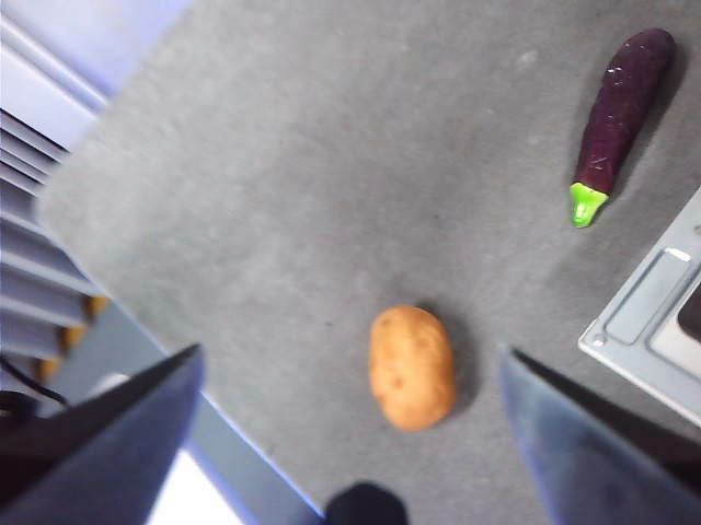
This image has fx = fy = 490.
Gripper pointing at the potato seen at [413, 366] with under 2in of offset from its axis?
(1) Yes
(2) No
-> 2
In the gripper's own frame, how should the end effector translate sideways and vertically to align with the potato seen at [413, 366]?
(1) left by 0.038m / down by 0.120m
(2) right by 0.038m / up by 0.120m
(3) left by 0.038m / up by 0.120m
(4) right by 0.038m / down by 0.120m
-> 4
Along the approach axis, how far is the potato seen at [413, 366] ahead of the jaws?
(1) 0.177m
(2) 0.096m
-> 1
